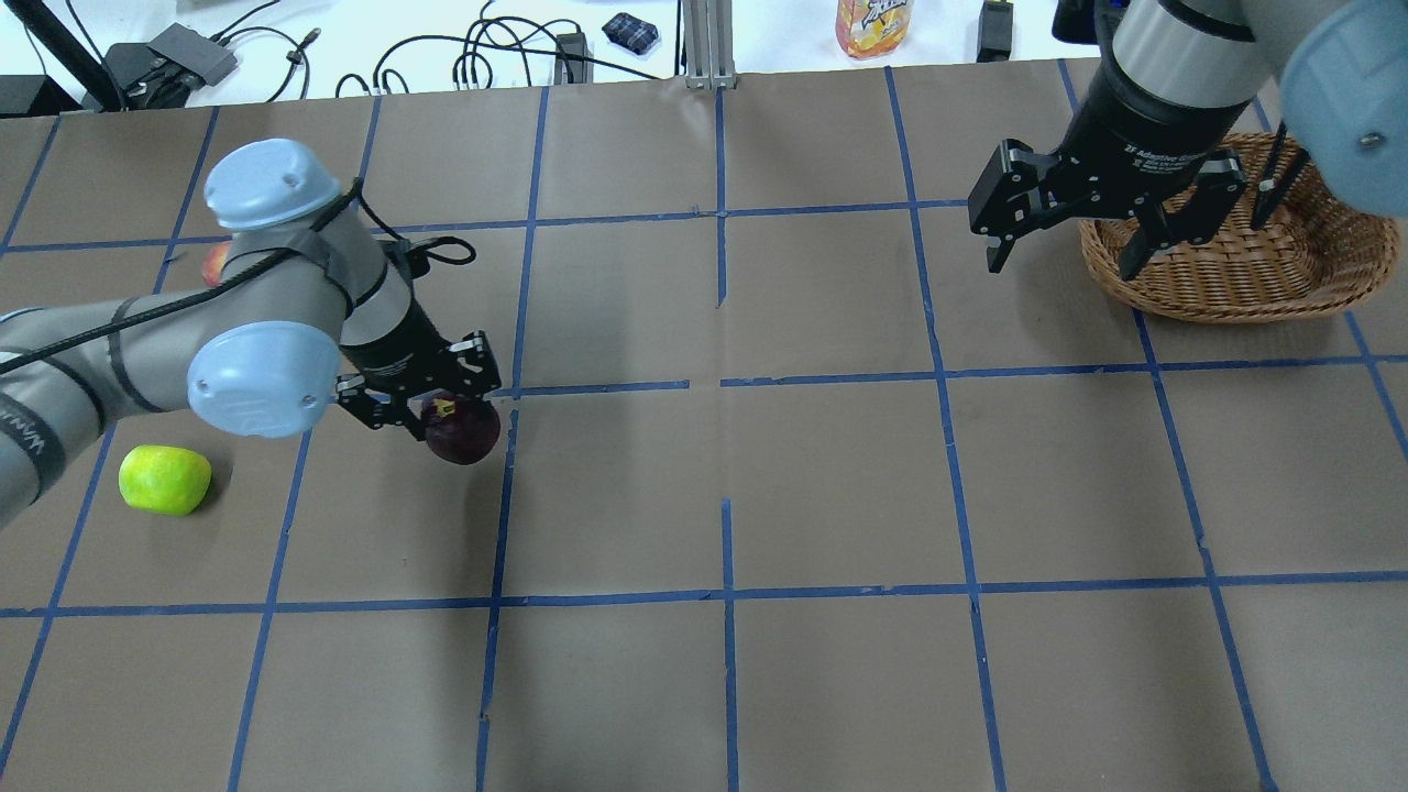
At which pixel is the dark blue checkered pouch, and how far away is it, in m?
(634, 34), 1.206 m
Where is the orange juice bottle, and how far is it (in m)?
(865, 29), 1.149 m
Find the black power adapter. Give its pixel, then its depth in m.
(996, 20), 1.161 m
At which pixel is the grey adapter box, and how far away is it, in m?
(210, 59), 1.228 m
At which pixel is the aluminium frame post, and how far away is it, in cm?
(710, 62), 102.7 cm
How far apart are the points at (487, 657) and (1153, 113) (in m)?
0.715
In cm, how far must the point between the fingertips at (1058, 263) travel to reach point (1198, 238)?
8.5
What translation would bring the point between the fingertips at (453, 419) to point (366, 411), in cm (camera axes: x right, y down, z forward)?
-5.7, -0.9, -6.9
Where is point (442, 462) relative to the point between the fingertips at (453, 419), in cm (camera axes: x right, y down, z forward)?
-4.1, 5.1, 8.8
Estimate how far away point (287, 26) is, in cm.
129.4
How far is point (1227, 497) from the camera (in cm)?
79.9
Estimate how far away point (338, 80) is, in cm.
120.6
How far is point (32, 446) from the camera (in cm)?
40.8
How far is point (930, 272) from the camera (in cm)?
93.3
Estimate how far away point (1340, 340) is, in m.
0.865
